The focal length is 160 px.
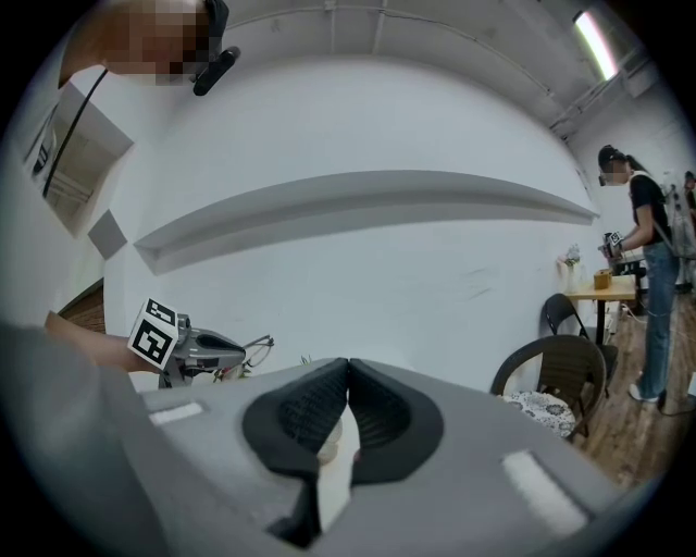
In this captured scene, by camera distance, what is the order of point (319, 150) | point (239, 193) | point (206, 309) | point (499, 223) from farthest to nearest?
point (499, 223) → point (206, 309) → point (319, 150) → point (239, 193)

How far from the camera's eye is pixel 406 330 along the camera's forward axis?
636 millimetres

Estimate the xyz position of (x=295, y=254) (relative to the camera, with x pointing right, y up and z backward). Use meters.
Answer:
(-0.221, 0.092, -0.644)

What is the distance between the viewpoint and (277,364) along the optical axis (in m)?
0.590

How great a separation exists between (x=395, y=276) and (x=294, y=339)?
18.87 inches

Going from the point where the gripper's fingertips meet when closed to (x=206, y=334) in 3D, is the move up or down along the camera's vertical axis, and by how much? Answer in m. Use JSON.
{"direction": "down", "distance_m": 0.059}

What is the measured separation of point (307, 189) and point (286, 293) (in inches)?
16.14

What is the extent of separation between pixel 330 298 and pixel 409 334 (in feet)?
1.172

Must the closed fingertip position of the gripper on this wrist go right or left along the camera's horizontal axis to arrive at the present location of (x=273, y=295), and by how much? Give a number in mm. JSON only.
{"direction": "left", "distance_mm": 299}

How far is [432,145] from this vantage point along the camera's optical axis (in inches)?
22.75

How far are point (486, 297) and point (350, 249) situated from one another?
2.328ft

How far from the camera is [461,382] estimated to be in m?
0.624

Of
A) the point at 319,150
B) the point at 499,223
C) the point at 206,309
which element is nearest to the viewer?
the point at 319,150

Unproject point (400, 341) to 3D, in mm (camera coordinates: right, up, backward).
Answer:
(208, -263, -629)

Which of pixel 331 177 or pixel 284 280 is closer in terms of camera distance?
pixel 331 177

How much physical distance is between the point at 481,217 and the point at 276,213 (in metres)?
1.040

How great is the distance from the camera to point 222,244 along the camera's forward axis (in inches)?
24.84

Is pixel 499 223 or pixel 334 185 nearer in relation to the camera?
pixel 334 185

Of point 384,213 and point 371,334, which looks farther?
point 384,213

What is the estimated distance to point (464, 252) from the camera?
2.269 ft

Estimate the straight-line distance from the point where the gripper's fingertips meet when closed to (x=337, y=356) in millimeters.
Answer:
570

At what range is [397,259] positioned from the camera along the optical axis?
26.21 inches

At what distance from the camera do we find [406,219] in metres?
0.690

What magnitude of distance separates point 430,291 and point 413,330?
7.09 inches

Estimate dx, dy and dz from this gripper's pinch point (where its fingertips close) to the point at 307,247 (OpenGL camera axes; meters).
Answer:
(-0.166, 0.172, -0.543)

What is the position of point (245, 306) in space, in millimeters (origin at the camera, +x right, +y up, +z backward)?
(-434, -123, -609)

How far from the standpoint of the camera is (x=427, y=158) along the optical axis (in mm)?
560
